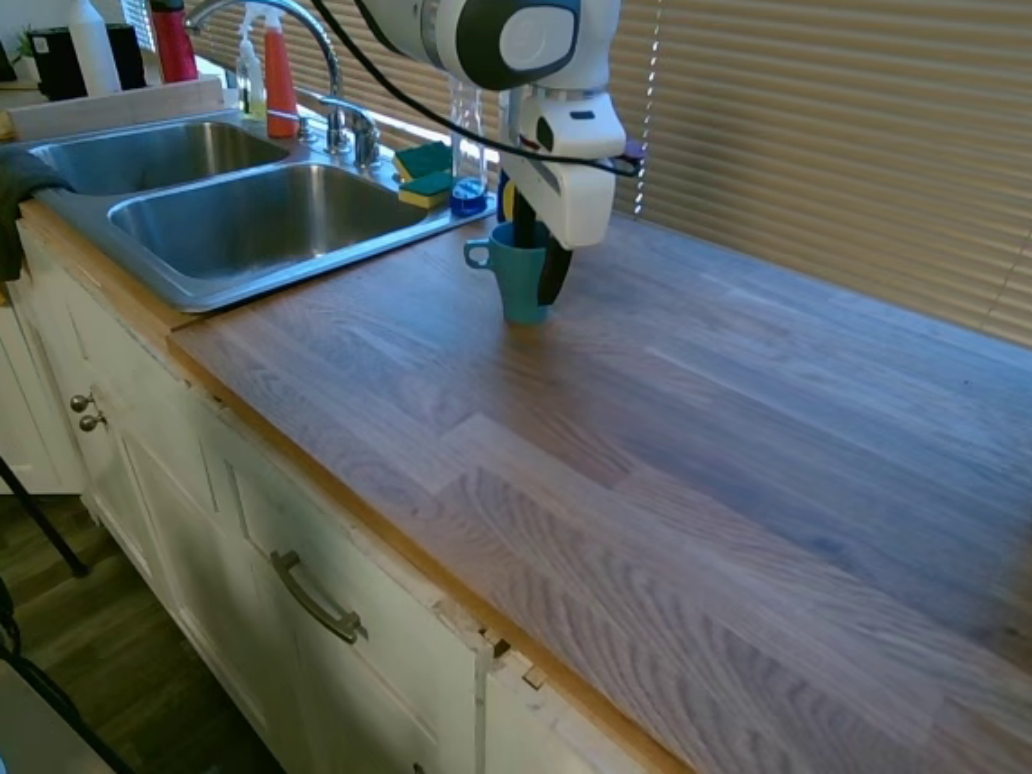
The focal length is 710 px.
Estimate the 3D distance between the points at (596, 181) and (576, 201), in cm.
2.3
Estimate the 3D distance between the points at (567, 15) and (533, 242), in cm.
27.4
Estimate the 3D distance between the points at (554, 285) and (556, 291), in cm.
0.9
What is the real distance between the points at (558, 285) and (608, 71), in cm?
20.5
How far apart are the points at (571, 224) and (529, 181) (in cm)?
10.4
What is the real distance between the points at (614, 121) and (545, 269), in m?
0.159
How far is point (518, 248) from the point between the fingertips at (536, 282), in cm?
4.4
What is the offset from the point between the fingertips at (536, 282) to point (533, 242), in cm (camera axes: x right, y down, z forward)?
-0.3, -4.3, 0.9
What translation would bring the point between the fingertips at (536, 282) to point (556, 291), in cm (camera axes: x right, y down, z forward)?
1.7, 1.2, -4.0
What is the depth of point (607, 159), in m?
0.594
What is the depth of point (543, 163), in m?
0.647
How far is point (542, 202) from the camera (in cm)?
65.7
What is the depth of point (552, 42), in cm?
52.6
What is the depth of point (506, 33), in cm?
50.2
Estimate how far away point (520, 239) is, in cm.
75.2
